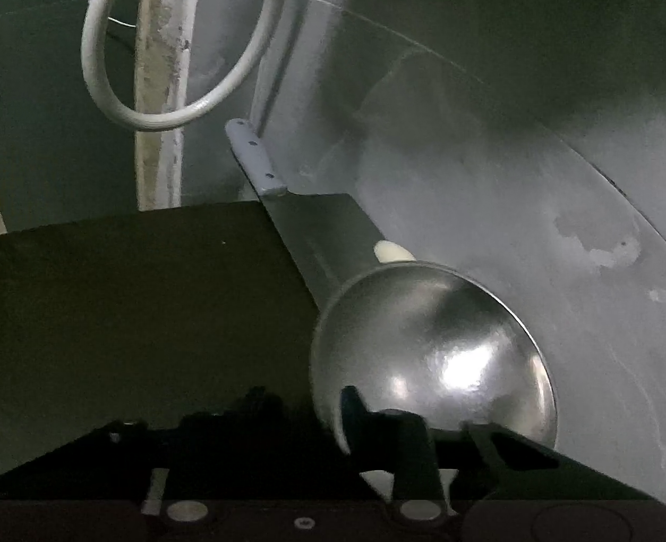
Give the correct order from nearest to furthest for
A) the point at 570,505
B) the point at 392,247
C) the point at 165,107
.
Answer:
the point at 570,505 → the point at 392,247 → the point at 165,107

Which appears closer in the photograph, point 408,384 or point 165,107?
point 408,384

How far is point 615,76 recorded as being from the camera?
0.128 m

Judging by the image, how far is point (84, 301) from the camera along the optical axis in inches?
7.55

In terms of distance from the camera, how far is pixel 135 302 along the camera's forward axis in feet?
0.664

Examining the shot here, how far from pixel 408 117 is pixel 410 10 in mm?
79

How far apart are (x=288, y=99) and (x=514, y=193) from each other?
0.957 ft

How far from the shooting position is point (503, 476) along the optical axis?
2.67 inches

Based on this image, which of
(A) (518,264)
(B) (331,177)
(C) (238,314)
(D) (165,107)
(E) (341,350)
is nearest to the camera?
(E) (341,350)

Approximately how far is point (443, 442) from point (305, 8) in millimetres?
397

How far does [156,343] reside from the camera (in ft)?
0.621

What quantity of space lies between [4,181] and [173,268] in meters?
0.846

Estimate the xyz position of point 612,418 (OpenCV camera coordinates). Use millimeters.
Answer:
(140, 69, 150)

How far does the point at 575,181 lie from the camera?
0.160 m

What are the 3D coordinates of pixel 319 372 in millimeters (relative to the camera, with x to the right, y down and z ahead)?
(-5, 42, 161)

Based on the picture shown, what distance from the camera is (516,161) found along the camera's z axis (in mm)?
189

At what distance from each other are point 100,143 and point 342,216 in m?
0.757

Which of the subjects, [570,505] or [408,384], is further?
[408,384]

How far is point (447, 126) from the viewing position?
0.743 ft

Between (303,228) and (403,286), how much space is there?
104mm

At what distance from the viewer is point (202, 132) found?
0.478 m

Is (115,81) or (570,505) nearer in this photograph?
(570,505)

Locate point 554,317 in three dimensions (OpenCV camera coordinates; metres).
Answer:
(0.115, 0.022, 0.181)
